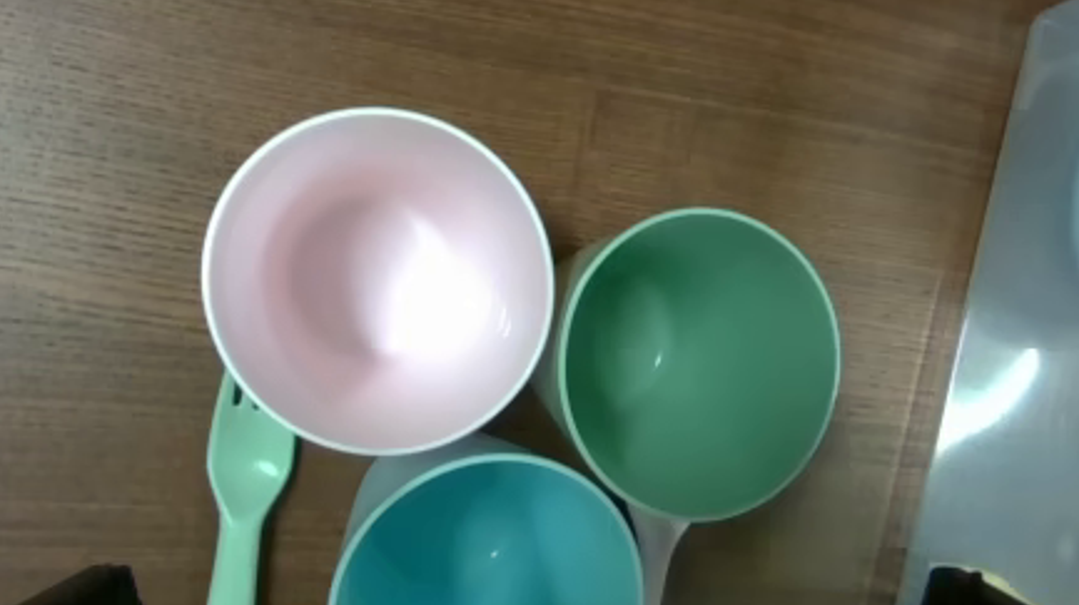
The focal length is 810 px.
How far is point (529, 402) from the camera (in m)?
0.265
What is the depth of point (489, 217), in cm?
19.9
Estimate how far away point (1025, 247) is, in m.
0.285
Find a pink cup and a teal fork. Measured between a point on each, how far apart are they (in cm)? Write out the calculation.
Pink cup: pixel (377, 260), depth ≈ 25.5 cm
Teal fork: pixel (250, 441), depth ≈ 24.8 cm
Gap across the image ≈ 6.8 cm
Depth gap = 25.5 - 24.8 = 0.7 cm
Total distance = √(gap across the image² + depth gap²) = √(6.8² + 0.7²) = 6.8 cm
